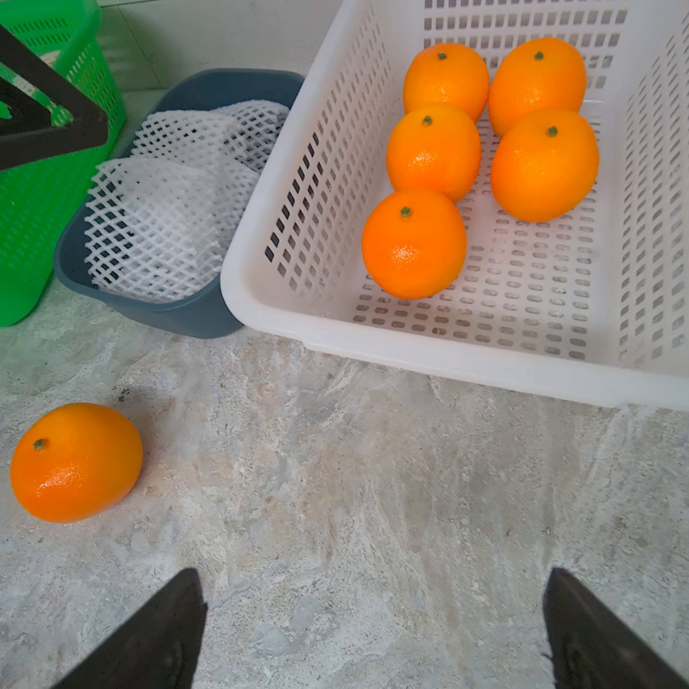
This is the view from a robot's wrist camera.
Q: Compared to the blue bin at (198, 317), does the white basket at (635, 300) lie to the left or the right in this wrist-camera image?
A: right
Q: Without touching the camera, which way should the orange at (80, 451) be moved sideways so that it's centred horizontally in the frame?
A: right
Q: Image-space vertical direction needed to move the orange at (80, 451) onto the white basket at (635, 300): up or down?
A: up
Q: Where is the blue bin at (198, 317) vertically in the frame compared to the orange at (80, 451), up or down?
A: up
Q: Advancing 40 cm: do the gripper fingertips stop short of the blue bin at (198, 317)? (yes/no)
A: no
